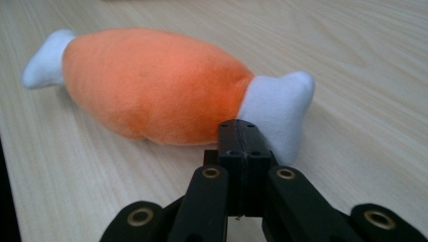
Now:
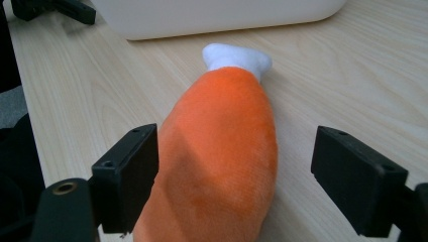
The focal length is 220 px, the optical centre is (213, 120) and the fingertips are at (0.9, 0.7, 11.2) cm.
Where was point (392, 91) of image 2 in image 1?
[337, 39]
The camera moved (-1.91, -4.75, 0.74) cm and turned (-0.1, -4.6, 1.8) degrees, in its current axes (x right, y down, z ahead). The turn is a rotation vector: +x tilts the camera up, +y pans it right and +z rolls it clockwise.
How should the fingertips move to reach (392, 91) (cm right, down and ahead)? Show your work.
Same point in image 1: (337, 39)
Lens distortion: small
Corrected for the turn = (337, 39) rotated by (0.1, 4.6, -1.8) degrees = (359, 30)
Disparity in y = 30 - 91 = -61 px
Pixels from centre = 30 - 120 = -90 px
Depth = (focal length × move down - pixels from centre × move ahead) / disparity = (220 × (-4.75) - (-90) × 0.74) / (-61) = (-1045 - (-66.6)) / (-61) = -978.4 / (-61) = 16.0 cm
Right of the camera = (x - centre x) × depth / focal length = (392 - 213) × 16.0 / 220 = 13.0 cm
Down from the camera = (y - centre y) × depth / focal length = (91 - 120) × 16.0 / 220 = -2.1 cm
From the fingertips = (right, down, depth) - fingertips = (13.0, -2.1, 16.0) - (0.9, 0.7, 11.2) = (12.1, -2.8, 4.8) cm
Would closing now pinch that exact spot? no
